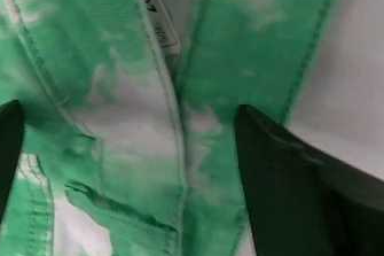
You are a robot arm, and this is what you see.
[request] Is the pointing axis of your fingers within 2 centimetres of the waistband located at column 67, row 13? (Y/N)
[reply] N.
[request] Estimate the camera's range to the waistband located at column 67, row 13. (Unit: cm) Reply in plain English.
[reply] Along the camera's viewing axis, the waistband located at column 67, row 13 is 12.7 centimetres out.
